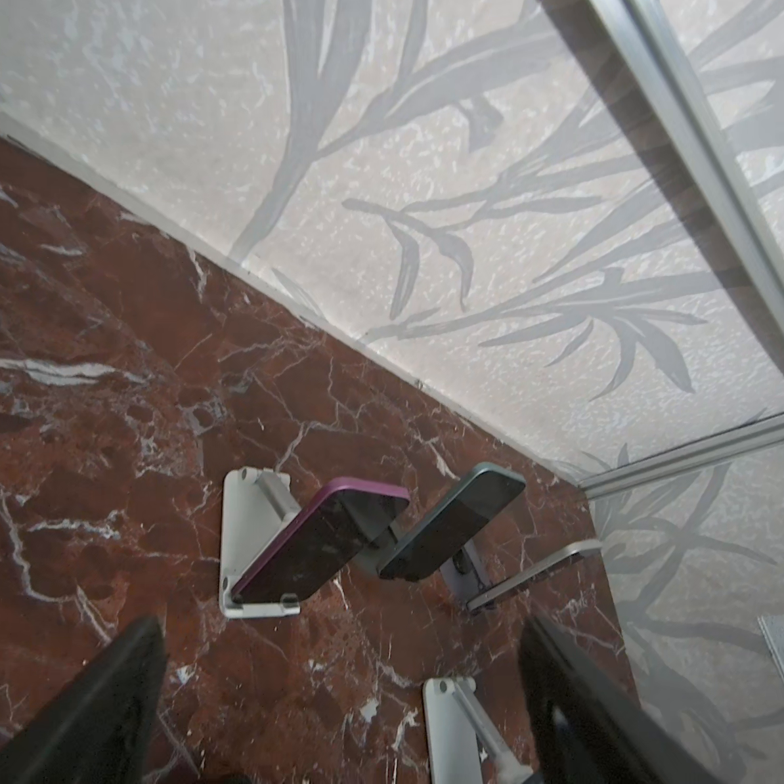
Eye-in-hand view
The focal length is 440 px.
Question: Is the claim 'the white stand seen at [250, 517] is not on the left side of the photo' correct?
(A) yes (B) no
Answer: B

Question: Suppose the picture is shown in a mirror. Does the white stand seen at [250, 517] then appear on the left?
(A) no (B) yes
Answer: A

